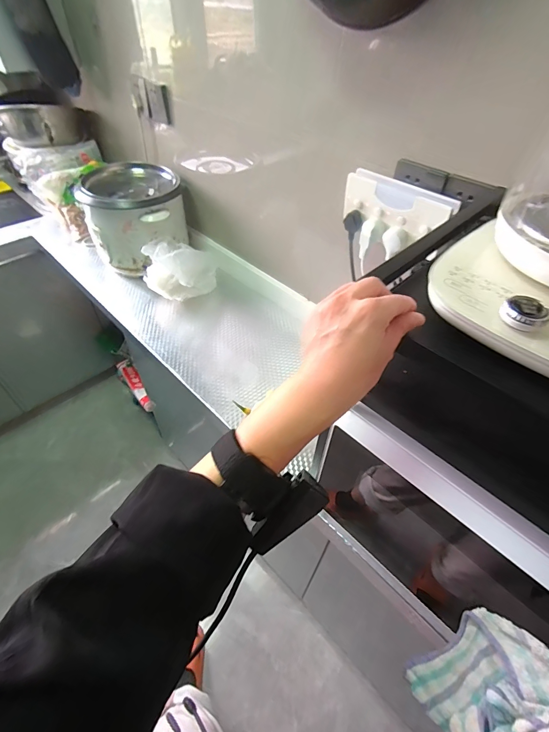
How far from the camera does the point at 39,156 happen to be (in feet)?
3.738

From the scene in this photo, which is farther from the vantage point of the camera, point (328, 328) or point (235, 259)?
point (235, 259)

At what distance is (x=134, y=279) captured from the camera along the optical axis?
102.8 centimetres

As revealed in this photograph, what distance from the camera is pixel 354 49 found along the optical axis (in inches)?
51.60

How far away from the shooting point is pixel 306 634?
3.594 feet

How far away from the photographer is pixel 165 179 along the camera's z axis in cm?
100.0

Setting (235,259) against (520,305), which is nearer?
(520,305)

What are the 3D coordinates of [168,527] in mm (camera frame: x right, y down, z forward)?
(-68, 104, 228)

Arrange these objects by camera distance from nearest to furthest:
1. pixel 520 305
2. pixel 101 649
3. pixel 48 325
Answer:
pixel 101 649 → pixel 520 305 → pixel 48 325

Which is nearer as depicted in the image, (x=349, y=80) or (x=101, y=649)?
(x=101, y=649)

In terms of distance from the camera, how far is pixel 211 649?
3.518 feet

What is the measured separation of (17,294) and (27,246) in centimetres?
24.0

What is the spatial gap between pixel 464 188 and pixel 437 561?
0.968 m

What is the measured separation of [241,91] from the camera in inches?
75.49

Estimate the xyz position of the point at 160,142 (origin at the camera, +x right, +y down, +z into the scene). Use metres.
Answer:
(-0.380, -0.746, 1.181)

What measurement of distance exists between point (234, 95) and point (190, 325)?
5.538 feet

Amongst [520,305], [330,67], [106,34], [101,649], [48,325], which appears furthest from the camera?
[48,325]

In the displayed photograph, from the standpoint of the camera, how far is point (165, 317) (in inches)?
36.39

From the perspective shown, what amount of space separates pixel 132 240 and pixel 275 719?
1.362 metres

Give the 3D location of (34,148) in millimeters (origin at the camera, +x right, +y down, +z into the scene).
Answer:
(-795, -719, 1170)

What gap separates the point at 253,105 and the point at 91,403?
183.3 cm

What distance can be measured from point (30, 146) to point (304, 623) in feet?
5.859

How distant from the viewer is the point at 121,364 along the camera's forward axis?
1470 millimetres
